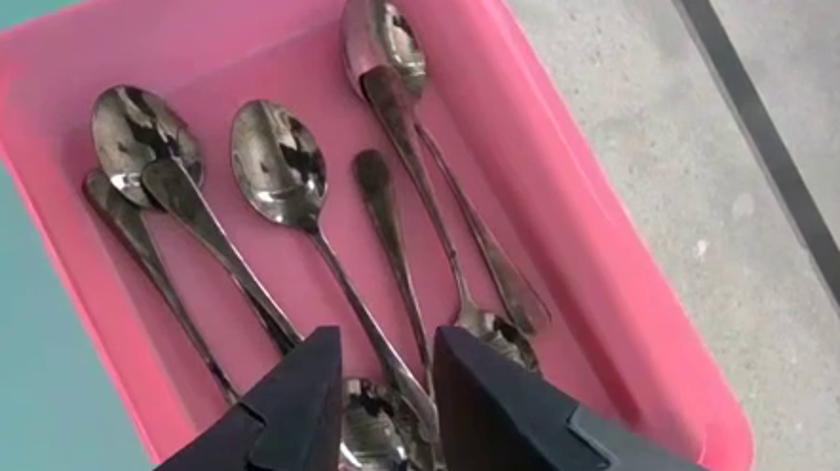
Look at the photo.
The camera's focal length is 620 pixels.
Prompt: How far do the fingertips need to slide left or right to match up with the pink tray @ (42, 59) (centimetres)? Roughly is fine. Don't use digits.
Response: eleven centimetres left

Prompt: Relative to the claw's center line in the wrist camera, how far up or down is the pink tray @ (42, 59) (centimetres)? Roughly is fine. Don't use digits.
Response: five centimetres up

